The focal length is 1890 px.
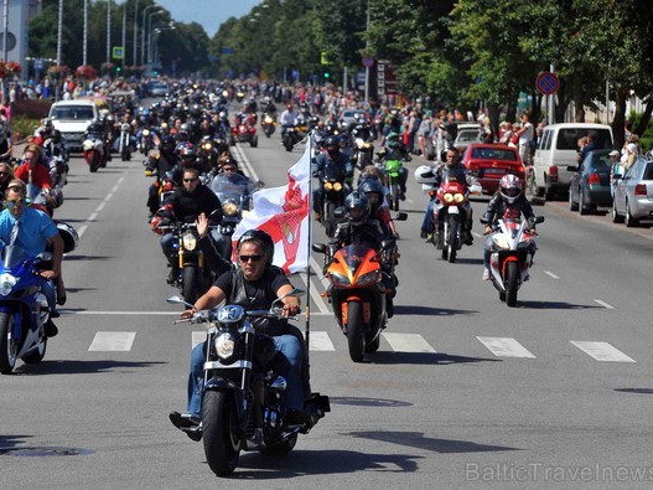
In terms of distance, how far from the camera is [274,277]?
37.6ft

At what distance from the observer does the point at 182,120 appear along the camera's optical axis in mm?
65531

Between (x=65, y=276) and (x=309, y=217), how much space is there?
13453mm

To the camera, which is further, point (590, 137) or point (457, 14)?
point (457, 14)

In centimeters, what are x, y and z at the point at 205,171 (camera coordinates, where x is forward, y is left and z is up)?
(3246, 209, 126)

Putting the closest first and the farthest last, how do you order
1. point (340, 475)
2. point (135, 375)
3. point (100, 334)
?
point (340, 475)
point (135, 375)
point (100, 334)

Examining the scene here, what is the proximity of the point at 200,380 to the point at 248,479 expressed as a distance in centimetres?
69

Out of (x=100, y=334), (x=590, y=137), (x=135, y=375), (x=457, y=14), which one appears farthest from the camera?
(x=457, y=14)

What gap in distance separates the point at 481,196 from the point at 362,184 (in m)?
28.9

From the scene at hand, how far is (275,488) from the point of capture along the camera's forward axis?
993cm

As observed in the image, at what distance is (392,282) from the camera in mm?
17799

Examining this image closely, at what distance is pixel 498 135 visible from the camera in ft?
238

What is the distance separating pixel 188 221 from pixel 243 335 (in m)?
10.1

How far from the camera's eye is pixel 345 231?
17993mm

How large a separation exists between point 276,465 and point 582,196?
109 ft

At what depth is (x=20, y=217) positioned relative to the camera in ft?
53.4

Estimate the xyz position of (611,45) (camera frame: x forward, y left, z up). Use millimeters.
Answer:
(39640, -5948, 4165)

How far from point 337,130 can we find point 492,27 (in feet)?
42.8

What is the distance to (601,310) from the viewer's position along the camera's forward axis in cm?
2262

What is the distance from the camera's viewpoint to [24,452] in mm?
11081

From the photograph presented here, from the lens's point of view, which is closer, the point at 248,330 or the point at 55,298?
the point at 248,330

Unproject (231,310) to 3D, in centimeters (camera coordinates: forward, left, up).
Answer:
(1041, 53, -36)

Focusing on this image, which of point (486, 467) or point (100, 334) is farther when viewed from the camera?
point (100, 334)
